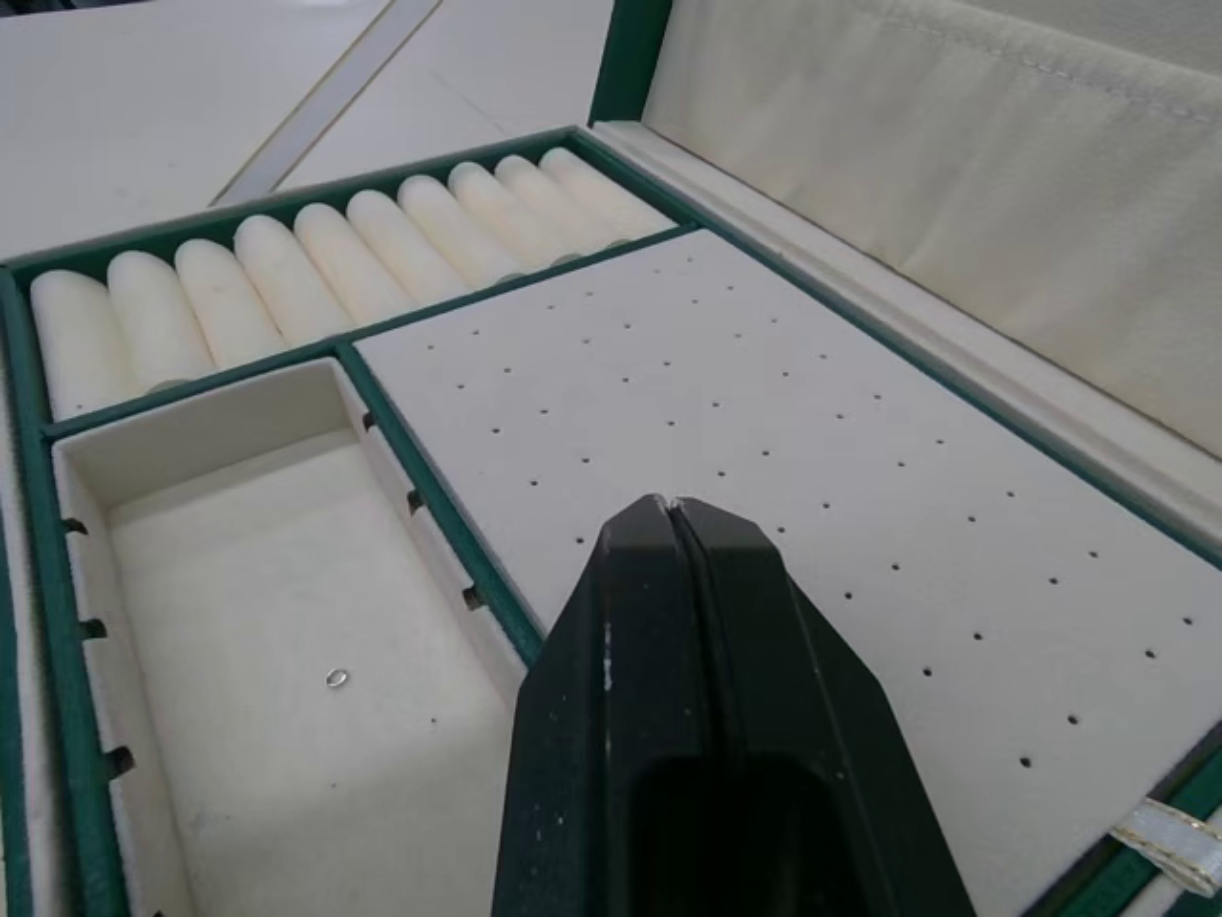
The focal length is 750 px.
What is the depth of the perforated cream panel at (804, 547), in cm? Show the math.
Actual span ≈ 12.7 cm
Edges: (452, 313), (1152, 780)
Span in the image = √((1152 - 452)² + (780 - 313)²) = 841 px
Depth = focal length × actual span / span in the image = 750 × 12.7 / 841 = 11.3 cm
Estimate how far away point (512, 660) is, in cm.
9.5
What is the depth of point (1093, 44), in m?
0.13
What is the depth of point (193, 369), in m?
0.13
